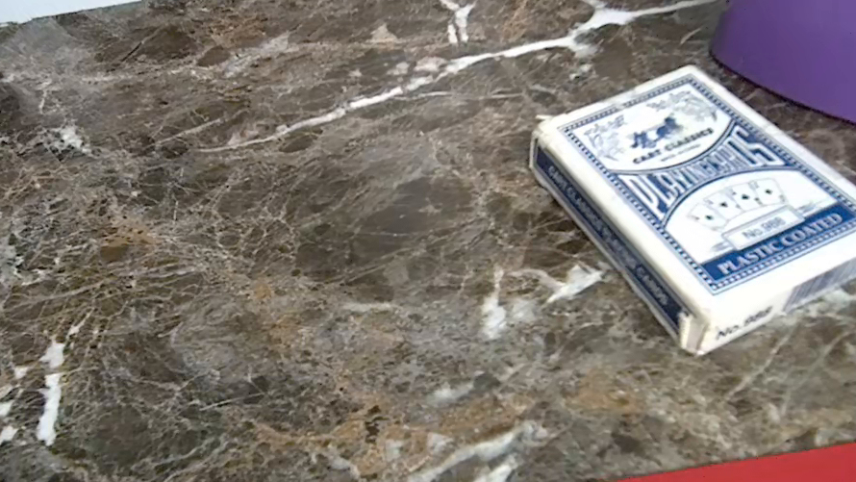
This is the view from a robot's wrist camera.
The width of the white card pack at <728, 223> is 9.0 centimeters.
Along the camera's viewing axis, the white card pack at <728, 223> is 19.1 centimeters out.
